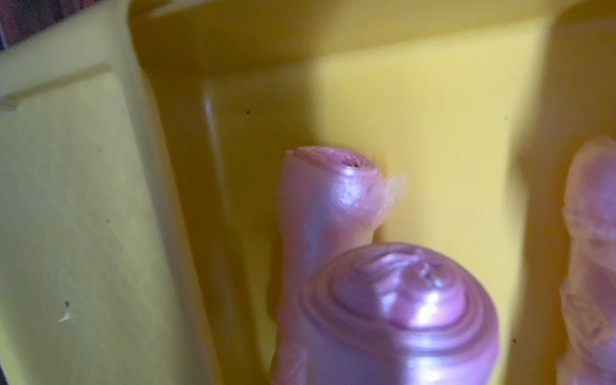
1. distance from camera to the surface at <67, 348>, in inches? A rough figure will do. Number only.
6
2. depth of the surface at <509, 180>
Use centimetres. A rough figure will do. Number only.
10
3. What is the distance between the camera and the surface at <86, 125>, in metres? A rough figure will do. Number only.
0.11
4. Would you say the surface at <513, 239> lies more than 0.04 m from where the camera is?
yes
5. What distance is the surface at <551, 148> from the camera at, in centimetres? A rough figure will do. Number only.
9
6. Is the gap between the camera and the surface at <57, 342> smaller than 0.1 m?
no
